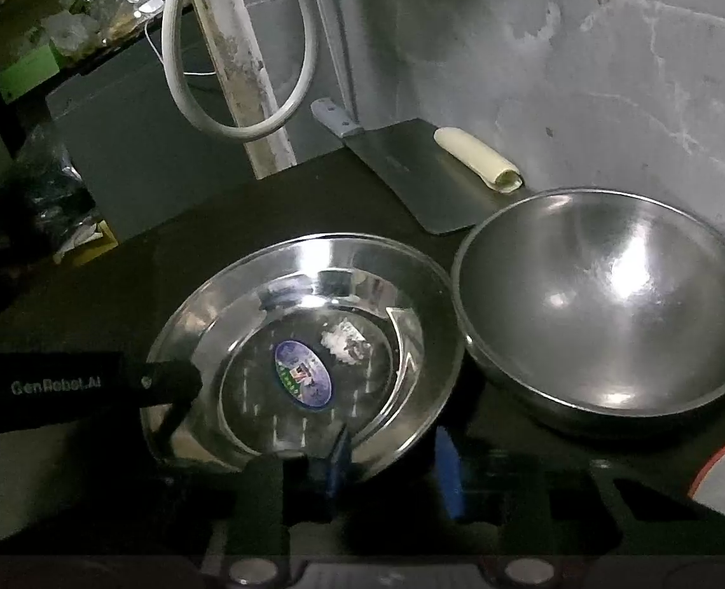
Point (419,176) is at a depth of 33 centimetres.
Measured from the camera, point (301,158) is 66 centimetres away.
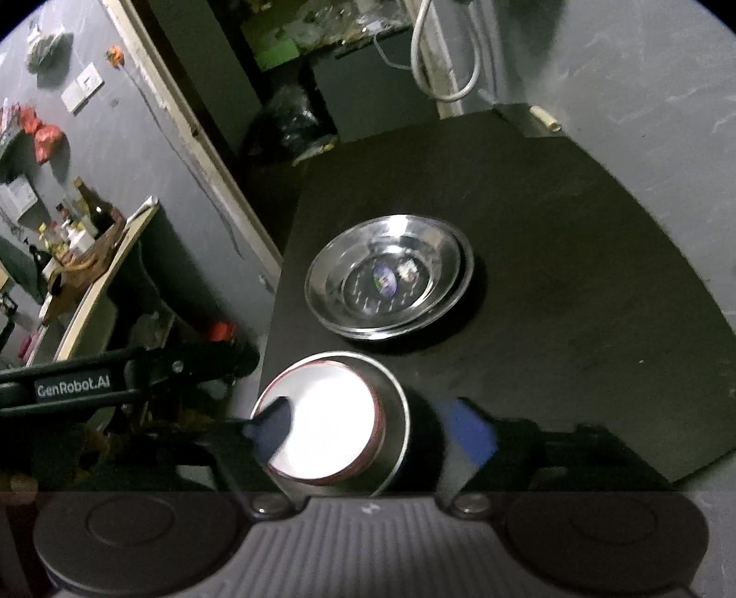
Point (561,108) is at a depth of 46 centimetres.
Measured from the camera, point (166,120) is 79 centimetres away.
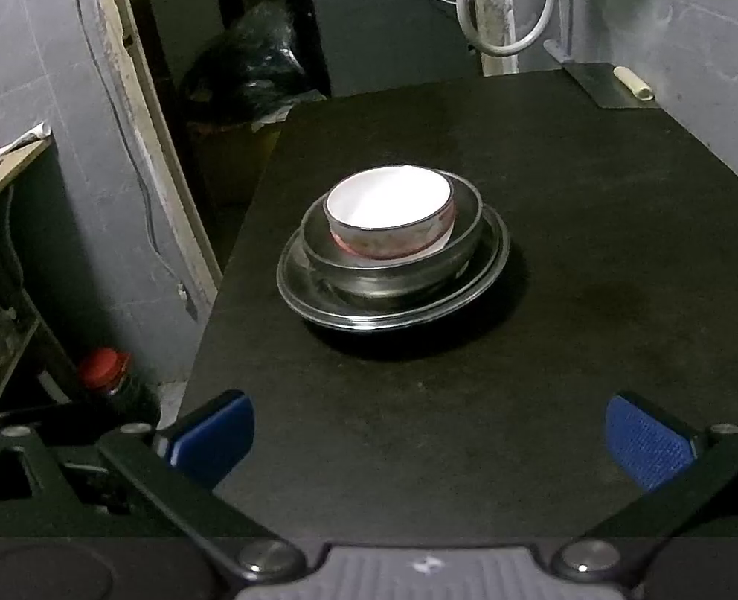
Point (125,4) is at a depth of 91 centimetres.
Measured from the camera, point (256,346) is 39 centimetres away.
